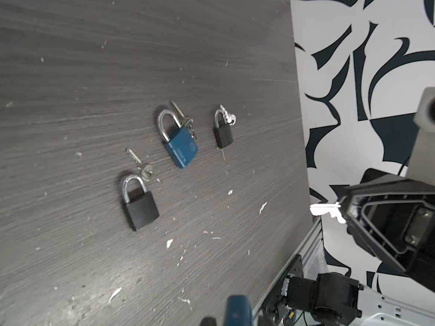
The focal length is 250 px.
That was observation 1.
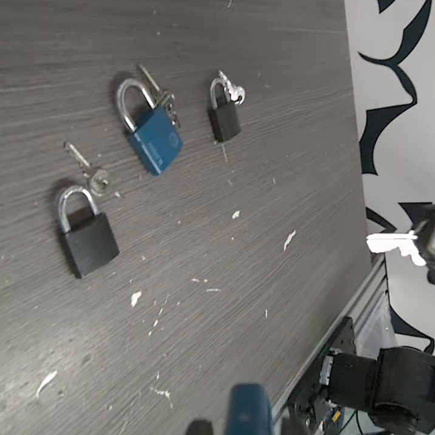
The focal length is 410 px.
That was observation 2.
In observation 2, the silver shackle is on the left.
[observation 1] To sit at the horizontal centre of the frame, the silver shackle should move right.
